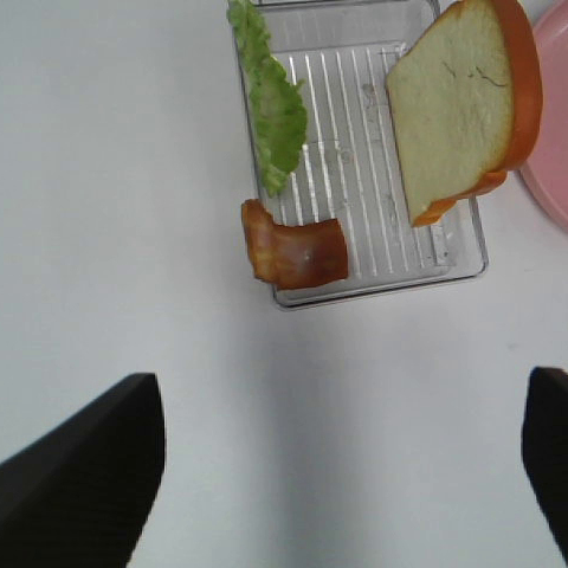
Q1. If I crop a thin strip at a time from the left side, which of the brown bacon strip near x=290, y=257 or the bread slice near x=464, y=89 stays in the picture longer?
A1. the bread slice

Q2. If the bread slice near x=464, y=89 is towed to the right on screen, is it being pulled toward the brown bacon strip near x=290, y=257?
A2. no

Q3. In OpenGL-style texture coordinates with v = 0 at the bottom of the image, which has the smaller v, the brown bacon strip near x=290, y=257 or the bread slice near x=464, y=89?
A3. the brown bacon strip

